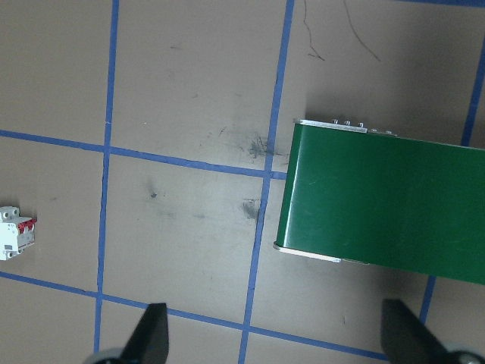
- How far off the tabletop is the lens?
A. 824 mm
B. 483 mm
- B
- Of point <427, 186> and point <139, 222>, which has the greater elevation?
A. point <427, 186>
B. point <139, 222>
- A
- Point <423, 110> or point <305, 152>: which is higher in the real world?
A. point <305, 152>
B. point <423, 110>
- A
